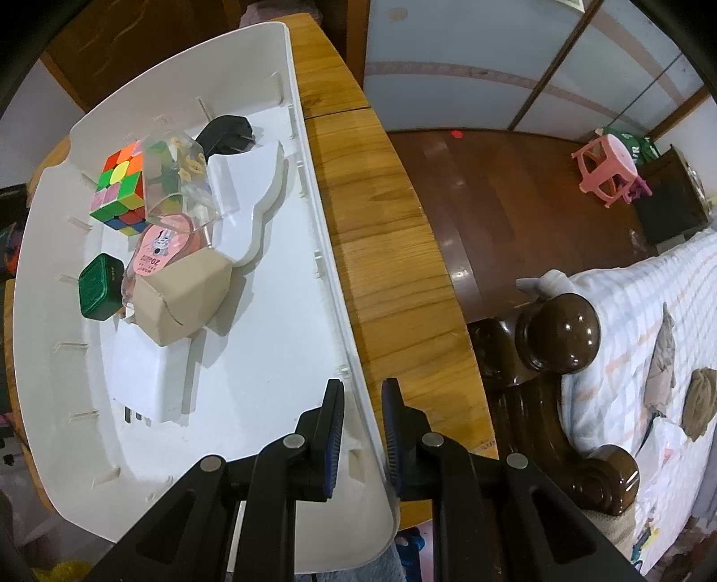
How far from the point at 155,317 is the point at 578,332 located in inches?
15.94

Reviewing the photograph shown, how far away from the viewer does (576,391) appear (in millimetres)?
318

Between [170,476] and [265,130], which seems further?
[265,130]

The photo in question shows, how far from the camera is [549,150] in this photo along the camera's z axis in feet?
3.184

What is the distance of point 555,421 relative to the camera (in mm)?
360

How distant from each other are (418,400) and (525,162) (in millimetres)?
1284

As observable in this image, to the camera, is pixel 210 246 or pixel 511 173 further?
pixel 511 173

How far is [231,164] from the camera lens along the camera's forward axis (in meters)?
0.147

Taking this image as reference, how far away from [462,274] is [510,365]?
1.754 ft

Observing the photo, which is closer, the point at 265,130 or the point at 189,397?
the point at 189,397

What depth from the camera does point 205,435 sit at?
14.8 centimetres

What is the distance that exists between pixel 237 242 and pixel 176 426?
13.1cm

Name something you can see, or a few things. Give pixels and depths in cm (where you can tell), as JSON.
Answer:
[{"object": "colour cube", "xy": [119, 193]}, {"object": "pink stool", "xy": [607, 168]}, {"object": "bed", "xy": [628, 340]}, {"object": "clear bag", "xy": [179, 179]}, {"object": "brown box", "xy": [182, 300], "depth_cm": 11.2}, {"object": "black plug", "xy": [226, 134], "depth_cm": 15.0}]

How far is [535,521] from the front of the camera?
0.041 m

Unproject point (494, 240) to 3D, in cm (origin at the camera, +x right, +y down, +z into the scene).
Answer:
(46.4, -26.6, 87.5)

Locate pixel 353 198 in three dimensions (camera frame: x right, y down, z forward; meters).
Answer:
(-0.006, -0.078, 0.174)

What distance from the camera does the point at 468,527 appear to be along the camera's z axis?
44 mm

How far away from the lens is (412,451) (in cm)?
7.7
